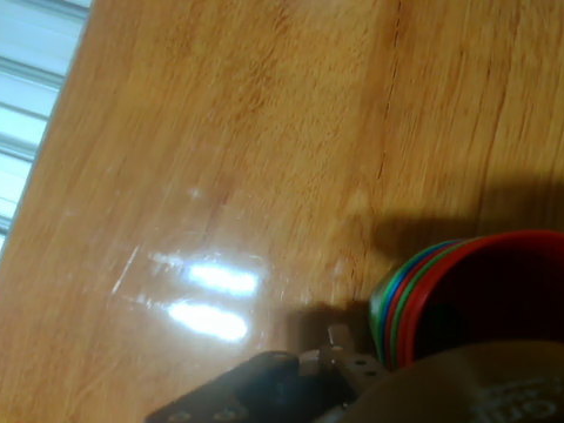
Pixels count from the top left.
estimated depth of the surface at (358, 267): 0.31 m.
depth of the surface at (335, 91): 0.32 m.
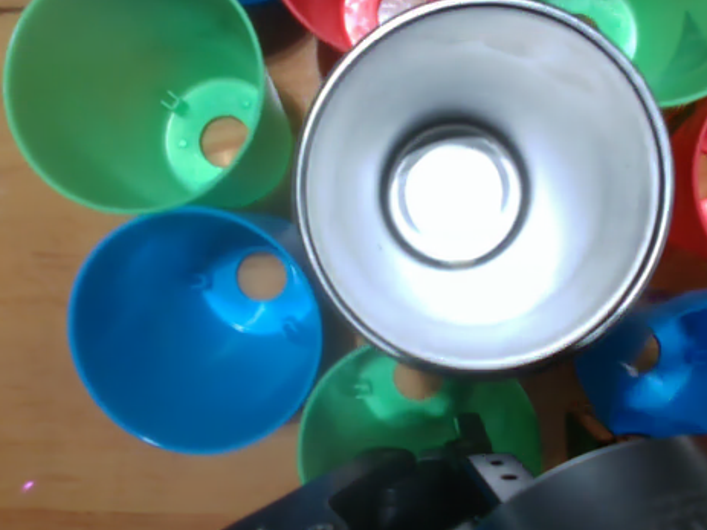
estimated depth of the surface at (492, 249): 0.29 m.
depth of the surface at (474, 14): 0.17 m.
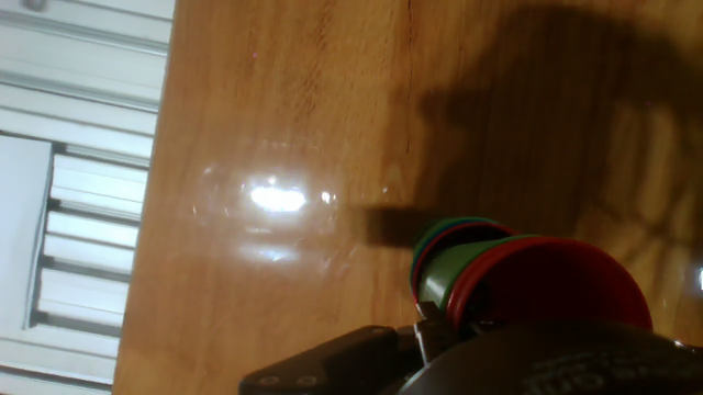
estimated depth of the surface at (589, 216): 0.40 m.
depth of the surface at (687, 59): 0.40 m.
